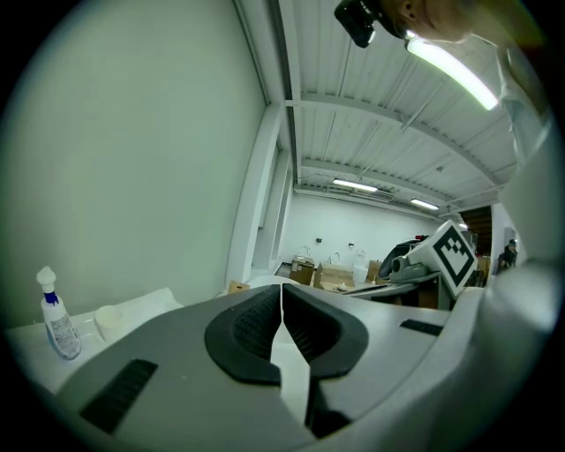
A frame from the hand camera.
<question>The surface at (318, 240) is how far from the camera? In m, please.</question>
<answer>3.752 m.</answer>
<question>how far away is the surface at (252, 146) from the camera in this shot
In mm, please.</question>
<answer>1158 mm.</answer>
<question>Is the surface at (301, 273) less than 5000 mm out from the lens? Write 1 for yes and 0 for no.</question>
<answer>1</answer>
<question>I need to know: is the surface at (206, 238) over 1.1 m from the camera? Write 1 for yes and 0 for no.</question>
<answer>0</answer>
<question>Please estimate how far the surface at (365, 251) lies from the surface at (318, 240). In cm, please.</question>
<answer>147.4 cm.</answer>
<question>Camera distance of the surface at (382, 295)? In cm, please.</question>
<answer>10.1 cm.</answer>
